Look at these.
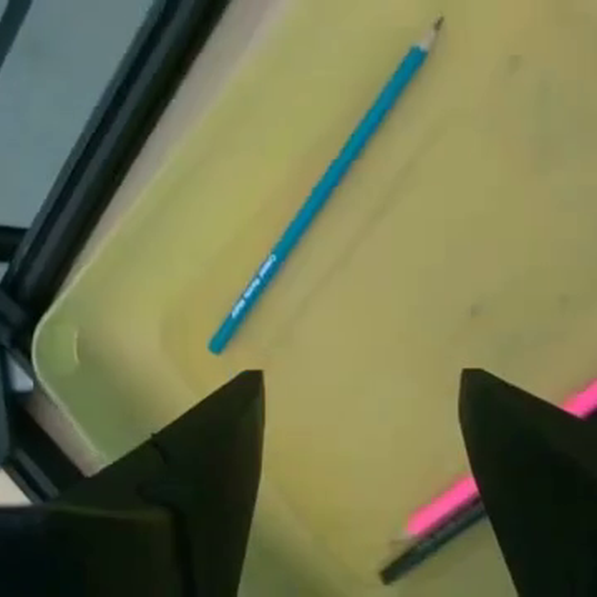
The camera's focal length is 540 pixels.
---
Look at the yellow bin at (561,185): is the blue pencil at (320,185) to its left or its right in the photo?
left
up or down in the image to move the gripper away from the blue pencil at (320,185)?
down
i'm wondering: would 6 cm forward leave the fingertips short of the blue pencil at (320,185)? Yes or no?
yes
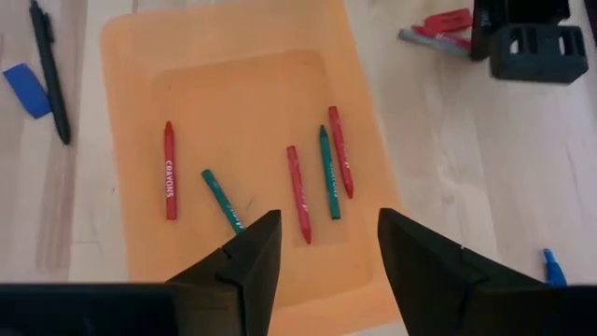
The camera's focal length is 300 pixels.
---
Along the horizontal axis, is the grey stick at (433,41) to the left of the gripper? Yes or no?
no
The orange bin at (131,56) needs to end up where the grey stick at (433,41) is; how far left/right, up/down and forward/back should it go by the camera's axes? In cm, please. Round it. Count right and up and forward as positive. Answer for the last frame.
[+30, +3, +3]
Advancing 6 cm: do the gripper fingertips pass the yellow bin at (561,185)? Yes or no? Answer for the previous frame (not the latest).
no
